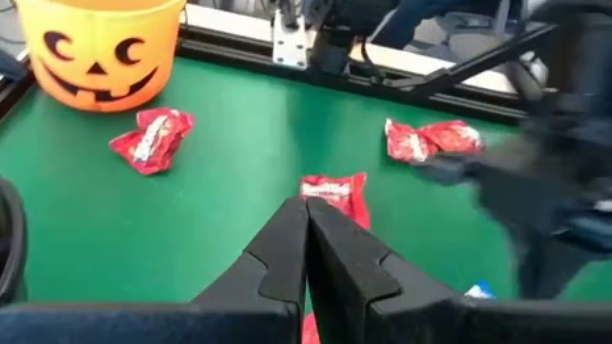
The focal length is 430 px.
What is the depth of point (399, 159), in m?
0.52
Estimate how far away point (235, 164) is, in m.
0.46
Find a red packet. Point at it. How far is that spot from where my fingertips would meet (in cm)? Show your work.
Where the fingertips would meet: at (308, 218), depth ≈ 11.0 cm
Red packet: at (145, 146), depth ≈ 42.7 cm
Ahead = object depth - fingertip depth = 42.7 - 11.0 = 31.7 cm
Right of the fingertips ≈ -13.5 cm
Down from the fingertips ≈ -1.7 cm
Total distance = sqrt(ahead^2 + right^2 + down^2) = sqrt(31.7^2 + (-13.5)^2 + (-1.7)^2) = 34.5 cm
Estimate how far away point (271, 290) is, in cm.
6.1
